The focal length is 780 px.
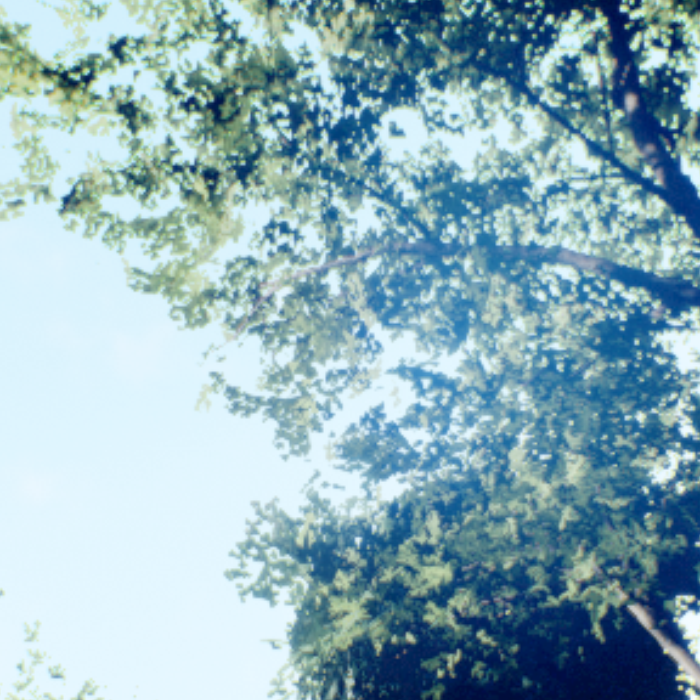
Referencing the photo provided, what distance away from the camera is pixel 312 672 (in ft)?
122

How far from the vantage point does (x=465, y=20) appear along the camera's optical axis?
58.4 ft

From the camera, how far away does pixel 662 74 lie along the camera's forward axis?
54.0 feet

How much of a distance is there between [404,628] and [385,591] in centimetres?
428

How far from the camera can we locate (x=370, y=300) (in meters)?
19.2

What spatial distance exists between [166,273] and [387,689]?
97.1 ft

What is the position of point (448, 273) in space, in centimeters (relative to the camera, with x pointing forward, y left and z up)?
(1819, -228, 165)

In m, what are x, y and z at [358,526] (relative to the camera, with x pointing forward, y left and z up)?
(45.49, -0.55, -10.71)

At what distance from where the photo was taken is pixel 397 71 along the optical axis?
54.0 feet

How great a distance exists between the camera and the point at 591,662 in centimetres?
4180

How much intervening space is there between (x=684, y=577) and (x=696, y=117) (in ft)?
115

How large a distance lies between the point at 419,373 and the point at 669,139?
8389 millimetres

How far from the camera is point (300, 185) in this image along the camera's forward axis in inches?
547

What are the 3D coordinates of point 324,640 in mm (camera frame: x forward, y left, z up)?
(35890, 1190, -14040)

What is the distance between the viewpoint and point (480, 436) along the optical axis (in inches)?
712

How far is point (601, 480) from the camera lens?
2327 centimetres
